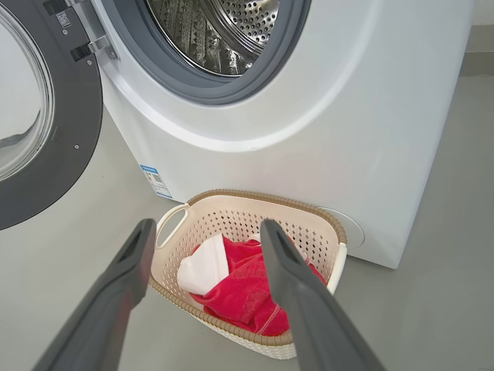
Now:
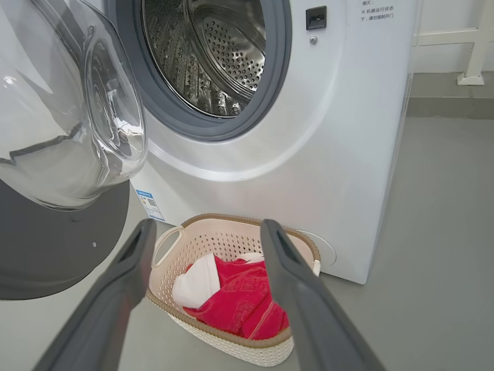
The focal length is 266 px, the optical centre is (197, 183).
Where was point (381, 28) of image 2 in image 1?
out of view
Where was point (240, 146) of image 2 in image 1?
[250, 110]
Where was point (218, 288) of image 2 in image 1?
[226, 274]
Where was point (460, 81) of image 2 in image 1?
out of view
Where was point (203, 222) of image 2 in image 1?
[211, 199]
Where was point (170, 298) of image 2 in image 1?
[175, 281]
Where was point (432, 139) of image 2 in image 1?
[478, 100]
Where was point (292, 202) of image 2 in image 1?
[314, 175]
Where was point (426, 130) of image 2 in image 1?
[470, 90]
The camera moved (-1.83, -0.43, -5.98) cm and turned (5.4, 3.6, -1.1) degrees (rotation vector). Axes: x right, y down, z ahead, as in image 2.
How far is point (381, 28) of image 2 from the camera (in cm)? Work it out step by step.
In image 1: out of view, so can't triangulate
Depth ≈ 24.5 cm
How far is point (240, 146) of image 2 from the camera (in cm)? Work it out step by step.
In image 1: (250, 110)
Lens distortion: small
With the camera's turn undone = (250, 110) rotated by (-5.4, -3.6, 1.1) degrees = (233, 138)
Shift in y = 138 − 146 = -8 px, too small to triangulate
Depth ≈ 45.2 cm
